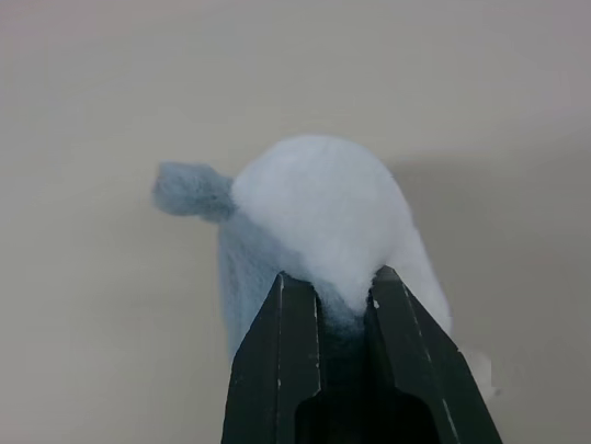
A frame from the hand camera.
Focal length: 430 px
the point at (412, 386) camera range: 6 cm.
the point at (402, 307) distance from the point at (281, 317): 2 cm.
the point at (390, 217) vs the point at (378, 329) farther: The point at (390, 217).
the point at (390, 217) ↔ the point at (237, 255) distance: 3 cm.
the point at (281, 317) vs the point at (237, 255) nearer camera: The point at (281, 317).
